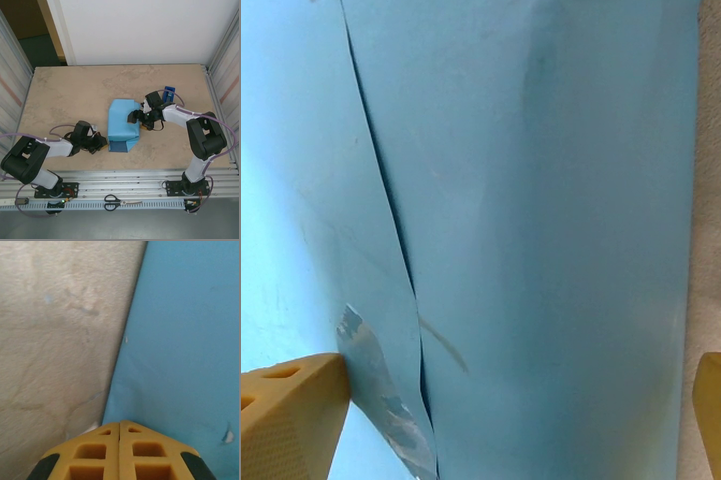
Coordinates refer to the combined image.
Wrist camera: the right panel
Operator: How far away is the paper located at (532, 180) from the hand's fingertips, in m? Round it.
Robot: 0.04
